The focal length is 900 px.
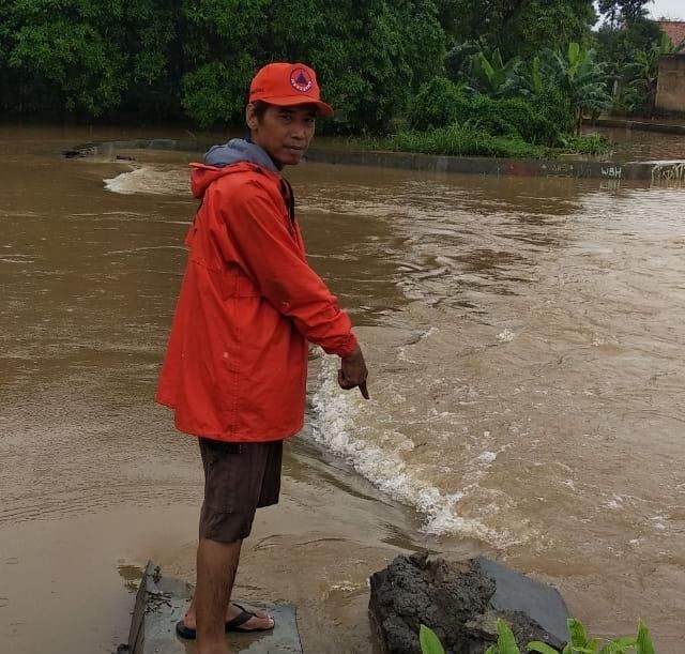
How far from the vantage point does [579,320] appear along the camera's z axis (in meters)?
7.40

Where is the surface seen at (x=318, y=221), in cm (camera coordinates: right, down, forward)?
(-32, -141, 1194)

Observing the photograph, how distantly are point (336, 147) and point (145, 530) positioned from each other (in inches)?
779

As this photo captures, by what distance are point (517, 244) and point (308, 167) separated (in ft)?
29.1

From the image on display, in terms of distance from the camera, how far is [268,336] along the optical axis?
7.66 ft

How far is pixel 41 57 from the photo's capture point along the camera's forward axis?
2247 cm

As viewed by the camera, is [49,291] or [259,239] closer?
[259,239]

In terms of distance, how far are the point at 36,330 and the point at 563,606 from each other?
4.59 m

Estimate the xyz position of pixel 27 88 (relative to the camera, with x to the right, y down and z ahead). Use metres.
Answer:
(-9.31, -7.05, 26.53)

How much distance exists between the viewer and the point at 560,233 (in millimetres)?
11844

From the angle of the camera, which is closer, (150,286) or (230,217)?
(230,217)

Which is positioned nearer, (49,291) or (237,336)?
(237,336)

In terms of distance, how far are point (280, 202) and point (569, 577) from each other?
1.99m

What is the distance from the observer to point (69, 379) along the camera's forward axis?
17.7ft

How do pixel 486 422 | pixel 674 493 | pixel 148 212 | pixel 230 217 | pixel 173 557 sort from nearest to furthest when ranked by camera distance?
pixel 230 217
pixel 173 557
pixel 674 493
pixel 486 422
pixel 148 212

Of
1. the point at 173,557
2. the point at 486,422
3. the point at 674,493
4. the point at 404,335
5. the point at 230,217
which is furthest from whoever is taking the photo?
the point at 404,335

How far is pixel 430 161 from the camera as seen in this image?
1964cm

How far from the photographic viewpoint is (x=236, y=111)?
2466cm

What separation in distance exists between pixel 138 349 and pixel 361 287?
2756 mm

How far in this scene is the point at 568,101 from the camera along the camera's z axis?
24031 mm

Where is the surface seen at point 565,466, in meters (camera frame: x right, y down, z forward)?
(1.12, 0.70, 4.52)

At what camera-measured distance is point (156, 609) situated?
8.97ft

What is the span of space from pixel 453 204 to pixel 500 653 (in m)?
12.5
